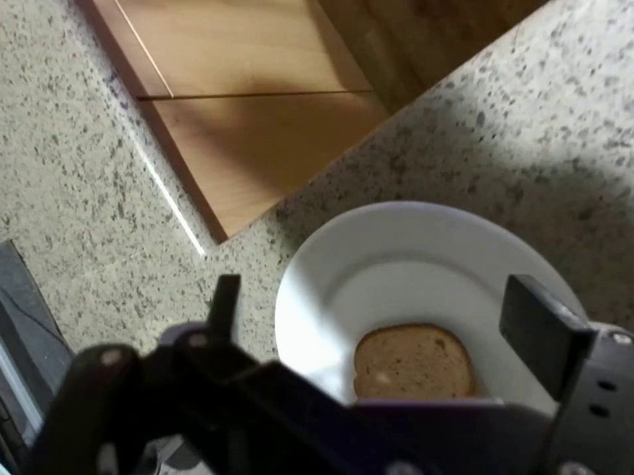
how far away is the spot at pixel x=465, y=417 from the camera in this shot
9.4 centimeters.
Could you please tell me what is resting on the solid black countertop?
The countertop is actually a light, speckled one rather than solid black, and a plate with a slice of bread is resting on it.
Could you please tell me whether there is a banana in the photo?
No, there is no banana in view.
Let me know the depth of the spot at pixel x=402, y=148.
33.1 centimeters.
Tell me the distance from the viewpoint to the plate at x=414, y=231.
32.3 centimeters.
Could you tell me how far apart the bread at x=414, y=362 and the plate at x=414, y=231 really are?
9.0 centimeters.
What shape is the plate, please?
Round
